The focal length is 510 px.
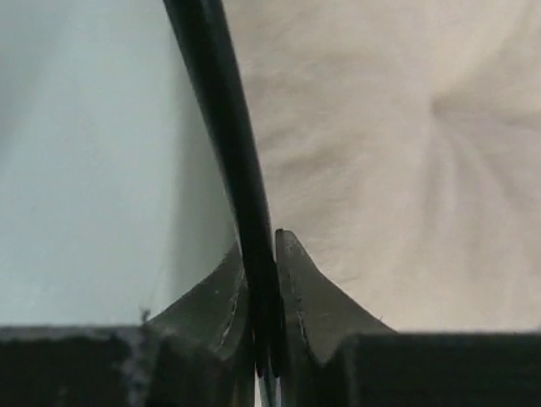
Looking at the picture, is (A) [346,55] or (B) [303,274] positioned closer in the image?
(B) [303,274]

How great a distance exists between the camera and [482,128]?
356 millimetres

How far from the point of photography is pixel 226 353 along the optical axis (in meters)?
0.074

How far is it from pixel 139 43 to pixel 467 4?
214 millimetres

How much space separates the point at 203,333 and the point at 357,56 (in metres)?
0.223

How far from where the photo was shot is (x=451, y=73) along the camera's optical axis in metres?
0.358

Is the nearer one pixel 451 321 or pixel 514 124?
pixel 451 321

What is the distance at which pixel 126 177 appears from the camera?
293 millimetres

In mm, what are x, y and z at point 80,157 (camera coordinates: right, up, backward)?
(-103, 25, -277)

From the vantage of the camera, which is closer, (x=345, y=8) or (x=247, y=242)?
(x=247, y=242)

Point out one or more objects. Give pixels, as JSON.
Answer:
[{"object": "thin black pole", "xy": [194, 35]}]

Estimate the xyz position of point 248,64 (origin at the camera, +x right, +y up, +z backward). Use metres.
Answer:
(-0.012, 0.075, -0.273)

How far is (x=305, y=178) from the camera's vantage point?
0.858 ft

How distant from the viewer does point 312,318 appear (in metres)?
0.083

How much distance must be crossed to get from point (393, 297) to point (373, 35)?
0.458 ft

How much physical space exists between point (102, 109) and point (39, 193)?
5.7cm

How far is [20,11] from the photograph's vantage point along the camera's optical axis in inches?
10.01

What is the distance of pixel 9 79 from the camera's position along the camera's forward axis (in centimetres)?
25.4
